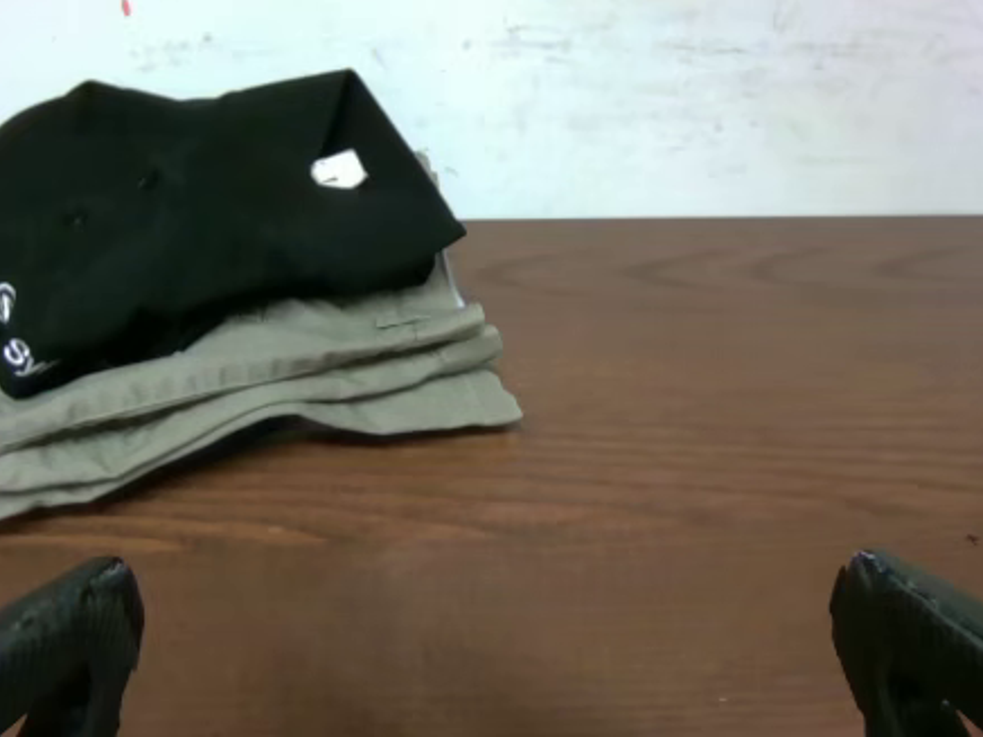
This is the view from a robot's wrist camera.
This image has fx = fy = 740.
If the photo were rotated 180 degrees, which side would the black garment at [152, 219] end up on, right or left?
right
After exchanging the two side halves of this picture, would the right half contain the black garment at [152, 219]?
yes
